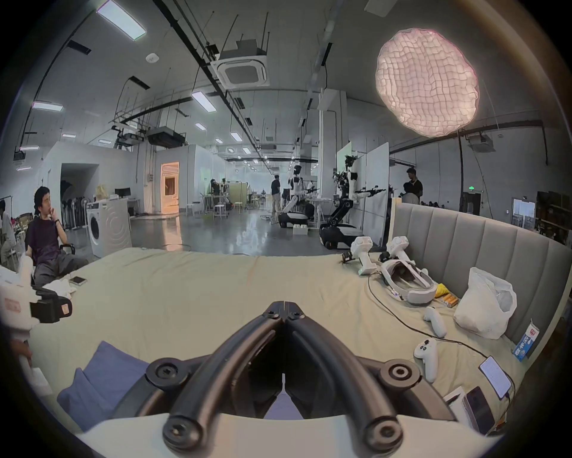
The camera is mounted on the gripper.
Prompt: Quick one: depth of point (206, 156), in m? Roughly is fine.
Response: 6.5

Prompt: camera to point (315, 239) distance pls
In m, please. Roughly is fine.
Response: 3.2

Prompt: From where this photo was taken, how far away is point (245, 128), in m? Roughly is fine.
Response: 6.2

Prompt: Find out if point (184, 96) is farther than 2 meters from the camera
Response: Yes.

Prompt: Point (360, 96) is how far from the camera, in m? Roughly is fine.
Response: 4.7

Prompt: closer one? point (350, 287) / point (236, 86)
Response: point (350, 287)

Prompt: Distance of point (350, 287) relative to point (236, 86), in m? Roughly is fine.
Response: 4.1

Prompt: For the log: distance between point (184, 96) and point (360, 96), in m? Roughly is fine.
Response: 6.2

